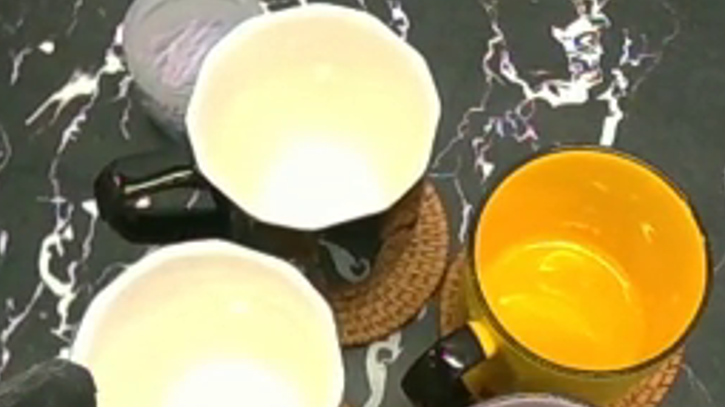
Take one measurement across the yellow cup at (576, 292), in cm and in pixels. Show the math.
True size ≈ 9.4 cm
Endpoints: (532, 392), (636, 158)
Size in pixels = √((636 - 532)² + (392 - 158)²) = 256 px
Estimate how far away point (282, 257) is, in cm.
39.1
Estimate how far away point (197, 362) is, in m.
0.35
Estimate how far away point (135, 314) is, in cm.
34.8
